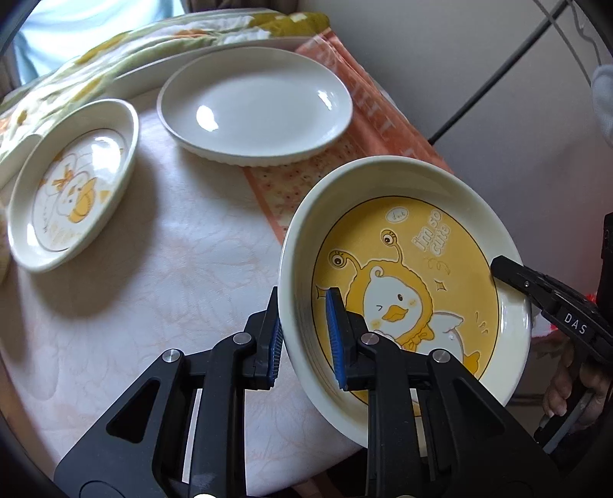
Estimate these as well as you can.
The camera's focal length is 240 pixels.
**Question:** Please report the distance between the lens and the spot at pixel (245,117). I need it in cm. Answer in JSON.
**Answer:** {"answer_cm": 22}

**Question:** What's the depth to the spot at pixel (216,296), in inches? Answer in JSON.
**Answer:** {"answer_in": 6}

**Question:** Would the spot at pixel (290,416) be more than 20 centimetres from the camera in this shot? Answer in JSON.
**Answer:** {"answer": false}

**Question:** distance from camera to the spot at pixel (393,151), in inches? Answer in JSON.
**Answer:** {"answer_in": 8}

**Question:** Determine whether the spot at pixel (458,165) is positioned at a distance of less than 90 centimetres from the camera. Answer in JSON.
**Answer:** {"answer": true}

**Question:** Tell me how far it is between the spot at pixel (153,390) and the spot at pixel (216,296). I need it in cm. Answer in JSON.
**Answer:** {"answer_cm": 11}

